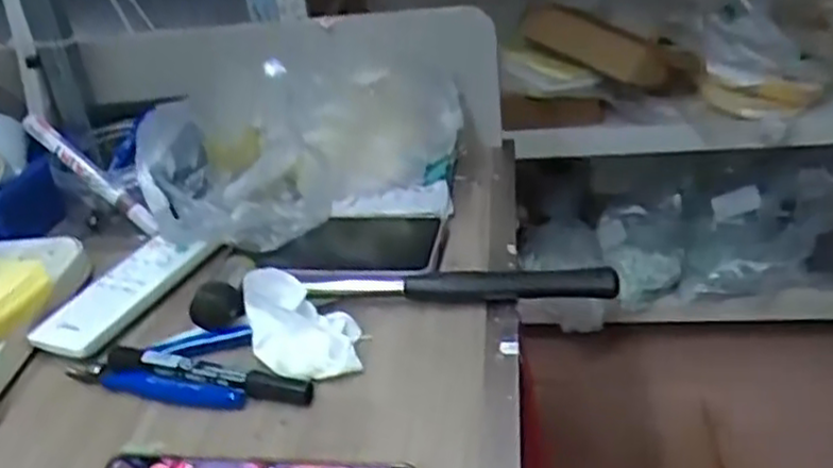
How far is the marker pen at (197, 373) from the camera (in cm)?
45.0
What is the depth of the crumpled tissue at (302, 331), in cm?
46.2
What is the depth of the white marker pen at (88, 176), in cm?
62.0
